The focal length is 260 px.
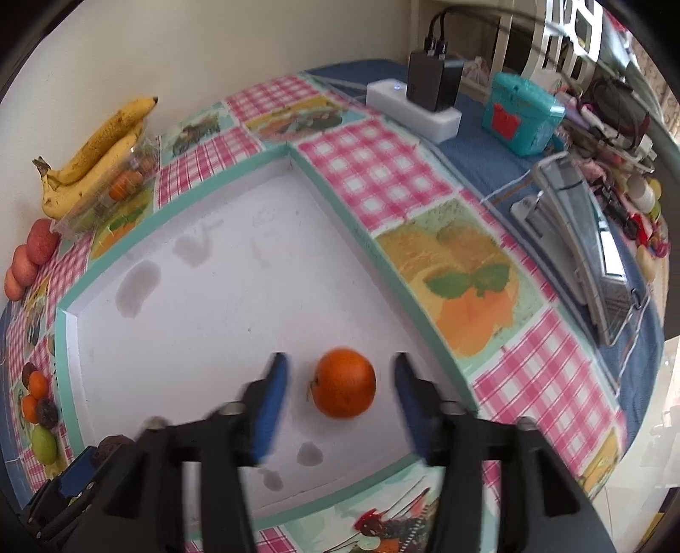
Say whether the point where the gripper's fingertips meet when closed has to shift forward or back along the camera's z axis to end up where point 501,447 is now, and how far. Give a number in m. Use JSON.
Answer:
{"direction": "back", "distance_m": 0.070}

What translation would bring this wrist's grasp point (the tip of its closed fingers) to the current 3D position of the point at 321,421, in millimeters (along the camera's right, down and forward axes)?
(-11, 37, 6)

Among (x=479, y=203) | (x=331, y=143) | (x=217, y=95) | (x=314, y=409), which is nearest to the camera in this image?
(x=314, y=409)

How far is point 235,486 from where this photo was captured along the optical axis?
4.6 centimetres

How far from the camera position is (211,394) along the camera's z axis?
0.470ft

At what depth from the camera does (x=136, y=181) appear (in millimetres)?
225

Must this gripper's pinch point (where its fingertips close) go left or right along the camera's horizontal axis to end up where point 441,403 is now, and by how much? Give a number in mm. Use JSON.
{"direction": "right", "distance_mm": 33}

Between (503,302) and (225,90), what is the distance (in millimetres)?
480

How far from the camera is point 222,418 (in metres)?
0.069

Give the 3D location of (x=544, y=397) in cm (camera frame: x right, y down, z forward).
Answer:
(14.0, 7.1, 12.6)

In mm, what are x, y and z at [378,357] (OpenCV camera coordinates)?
(23, 38, 148)

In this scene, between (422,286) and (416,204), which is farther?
(416,204)

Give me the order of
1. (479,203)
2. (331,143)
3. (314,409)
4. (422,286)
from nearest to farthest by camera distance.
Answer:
(314,409)
(422,286)
(479,203)
(331,143)

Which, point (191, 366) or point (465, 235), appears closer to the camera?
point (191, 366)

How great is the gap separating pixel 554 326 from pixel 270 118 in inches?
14.38

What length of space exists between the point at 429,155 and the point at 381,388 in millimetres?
206

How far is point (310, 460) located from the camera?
0.127 meters

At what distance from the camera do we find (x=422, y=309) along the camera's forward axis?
129mm

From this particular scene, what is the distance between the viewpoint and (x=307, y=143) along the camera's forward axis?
0.723ft

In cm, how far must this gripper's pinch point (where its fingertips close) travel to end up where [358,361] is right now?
1.6

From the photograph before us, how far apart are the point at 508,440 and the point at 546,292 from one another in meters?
0.151

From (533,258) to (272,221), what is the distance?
0.211 metres

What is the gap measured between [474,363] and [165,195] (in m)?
0.314

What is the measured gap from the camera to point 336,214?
172mm

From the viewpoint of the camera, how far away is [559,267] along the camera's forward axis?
161 mm

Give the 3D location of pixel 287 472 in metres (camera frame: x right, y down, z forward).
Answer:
(-0.030, 0.106, 0.124)

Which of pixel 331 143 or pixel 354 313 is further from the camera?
pixel 331 143
